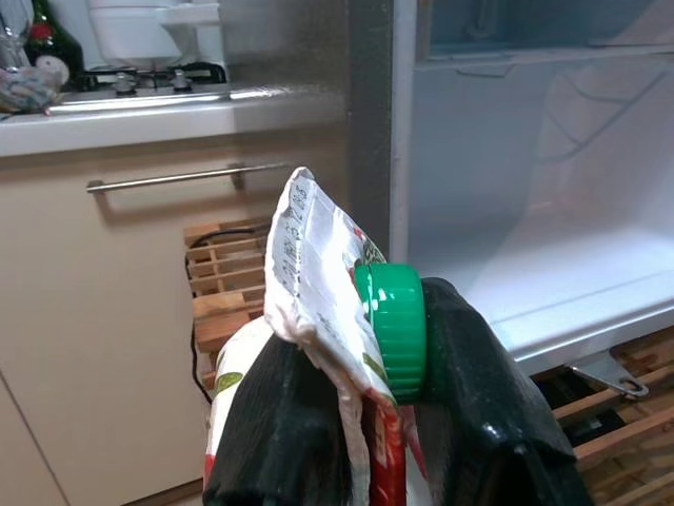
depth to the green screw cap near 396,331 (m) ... 0.072
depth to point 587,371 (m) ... 0.327
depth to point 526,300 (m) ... 0.359
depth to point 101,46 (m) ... 0.804
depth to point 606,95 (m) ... 0.459
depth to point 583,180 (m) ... 0.509
